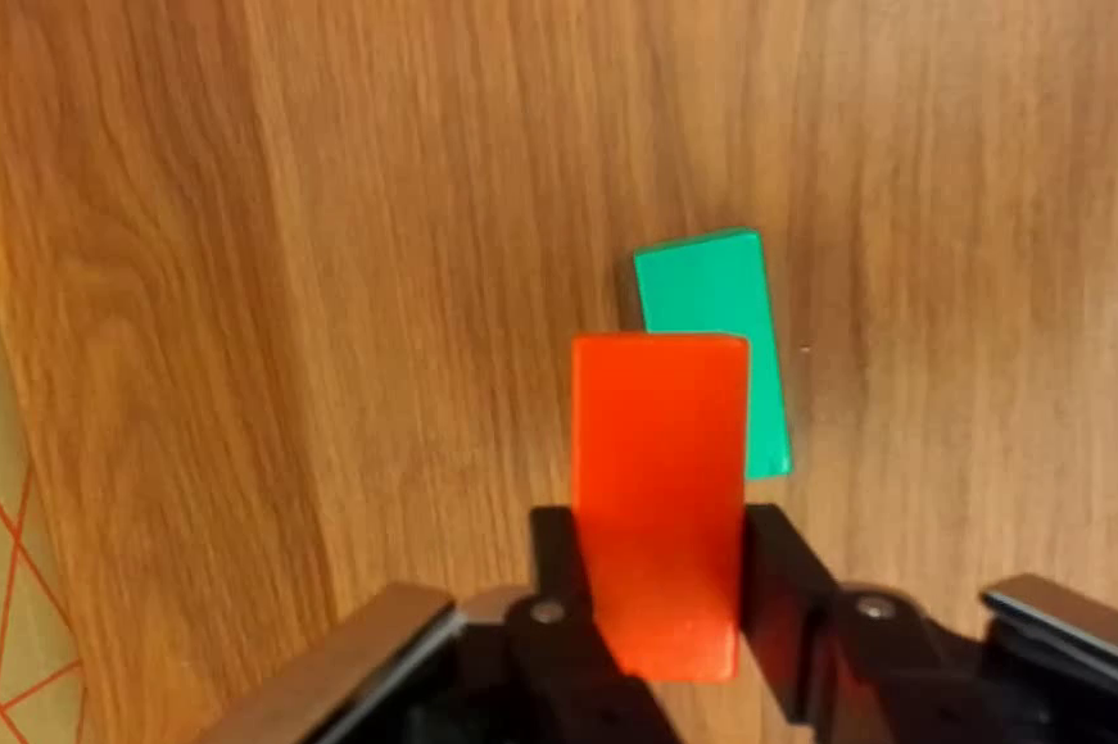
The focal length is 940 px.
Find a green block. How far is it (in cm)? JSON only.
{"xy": [700, 273], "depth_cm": 25.1}
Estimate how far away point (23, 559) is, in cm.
32.4
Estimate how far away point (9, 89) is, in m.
0.281
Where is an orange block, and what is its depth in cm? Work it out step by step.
Location: (660, 382)
Edge pixels: (660, 335), (660, 679)
Size in pixels = 679 − 335 = 344 px
True size ≈ 5.8 cm
Distance from the camera = focal length × true size ÷ size in pixels = 940 × 5.8 ÷ 344 = 15.8 cm
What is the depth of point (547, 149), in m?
0.262
